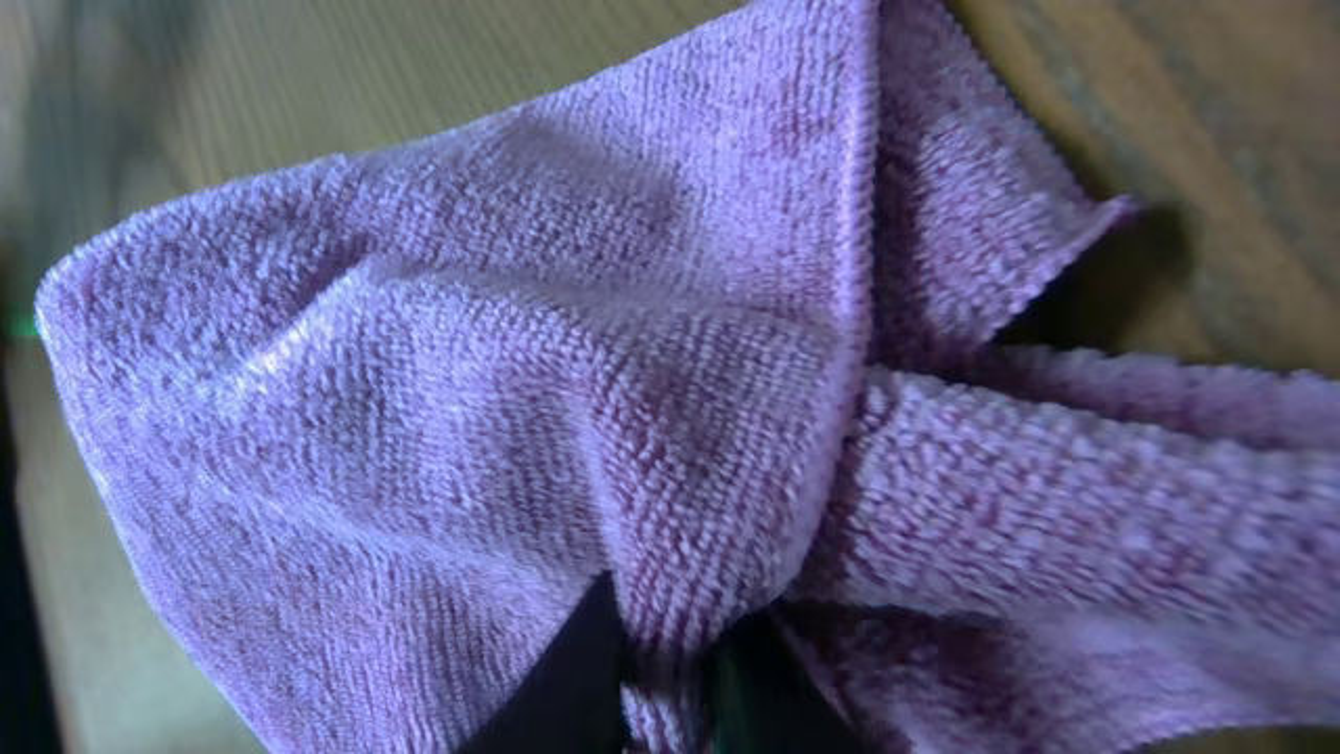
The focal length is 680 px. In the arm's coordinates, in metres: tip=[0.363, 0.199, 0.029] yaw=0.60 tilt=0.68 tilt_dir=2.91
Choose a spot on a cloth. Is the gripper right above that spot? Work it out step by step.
Cloth: at (691, 415)
Spot straight below the gripper: (763, 566)
Offset right in the image ~ 0.007 m, after correcting for the viewing angle (in raw pixels, the point is left of the landing spot)
Offset up in the image ~ 0.029 m
Image right, in the arm's axes = (cos(yaw), sin(yaw)) = (cos(0.60), sin(0.60)) = (0.825, 0.565)
Image up, in the arm's axes = (-sin(yaw), cos(yaw)) = (-0.565, 0.825)
Move = offset right * image right + offset up * image up = 0.007 * (0.825, 0.565) + 0.029 * (-0.565, 0.825) = (-0.011, 0.028) m
Goal = tip + move = (0.363, 0.199) + (-0.011, 0.028) = (0.352, 0.227) m
Length of the move = sqrt((-0.011)**2 + 0.028**2) = 0.030 m
Lined up (within 0.02 m)? 0.030 >= 0.02, so no
